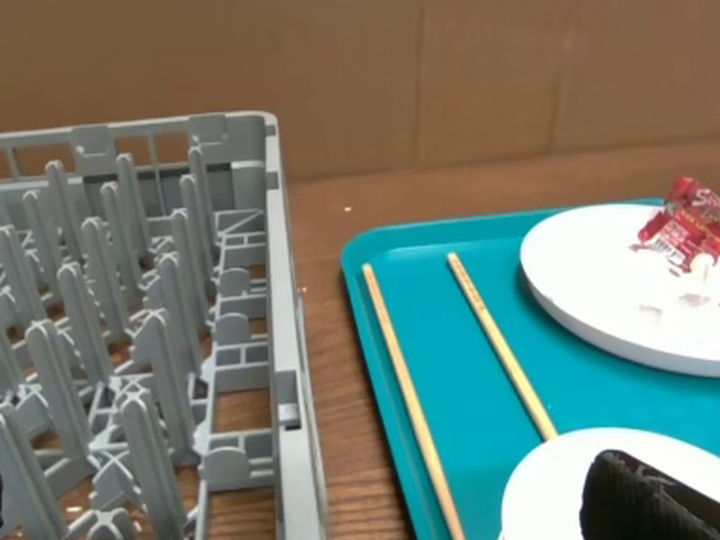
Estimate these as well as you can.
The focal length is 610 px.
[request] What's the depth to the point at x=604, y=254? Answer in mm. No need to be exact. Answer in JSON.
[reply] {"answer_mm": 460}
[request] Which would the camera see as farther away: the point at x=218, y=465 or the point at x=199, y=297? Answer in JSON.
[reply] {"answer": "point at x=199, y=297"}
[request] Estimate the camera's range to the point at x=205, y=220. Answer in mm. No need to be exact. Answer in JSON.
[reply] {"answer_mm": 465}
[request] Depth comparison between the point at x=62, y=45 and the point at x=394, y=437: which is farther? Answer in JSON.
[reply] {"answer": "point at x=62, y=45"}
[request] Camera-to-point at x=89, y=70 range? Answer in mm. No need to be exact. Answer in JSON.
[reply] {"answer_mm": 530}
